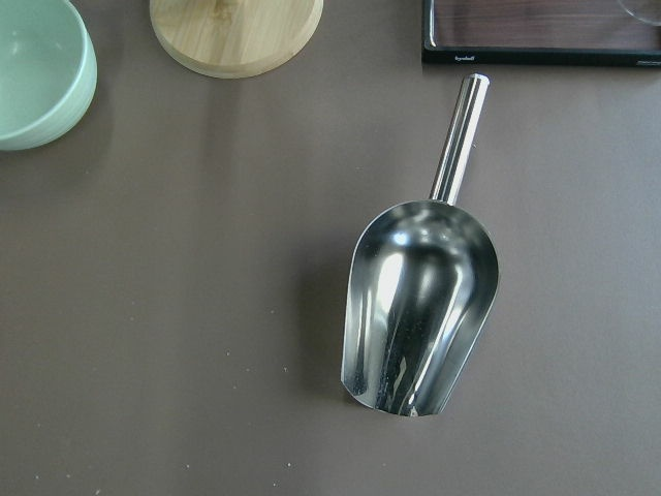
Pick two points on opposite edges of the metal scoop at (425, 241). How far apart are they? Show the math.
Actual size ≈ 8.7 cm
Edge pixels: (363, 232), (495, 253)
Size in pixels = √((495 - 363)² + (253 - 232)²) = 134 px
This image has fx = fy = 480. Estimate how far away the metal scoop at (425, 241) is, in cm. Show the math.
Distance from the camera = focal length × actual size / size in pixels = 480 × 8.7 / 134 = 31.2 cm
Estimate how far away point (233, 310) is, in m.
0.355
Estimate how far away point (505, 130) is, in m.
0.378
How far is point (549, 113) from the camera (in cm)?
38.0
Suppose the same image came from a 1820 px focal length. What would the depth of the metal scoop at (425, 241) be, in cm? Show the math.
Distance from the camera = focal length × actual size / size in pixels = 1820 × 8.7 / 134 = 118.2 cm
